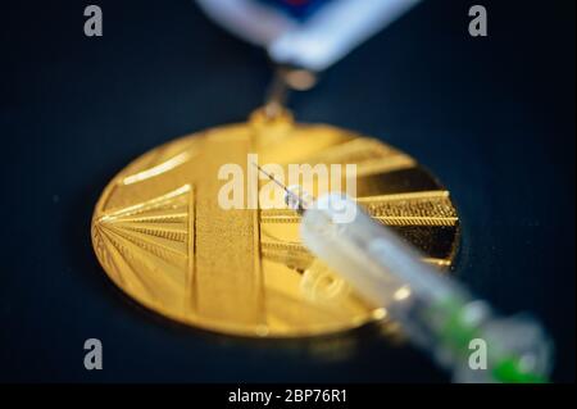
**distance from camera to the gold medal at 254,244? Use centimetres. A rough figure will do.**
roughly 16 centimetres

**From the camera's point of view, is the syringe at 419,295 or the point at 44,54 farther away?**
the point at 44,54

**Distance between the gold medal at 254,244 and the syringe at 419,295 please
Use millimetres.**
roughly 25 millimetres

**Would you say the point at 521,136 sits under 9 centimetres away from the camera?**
no

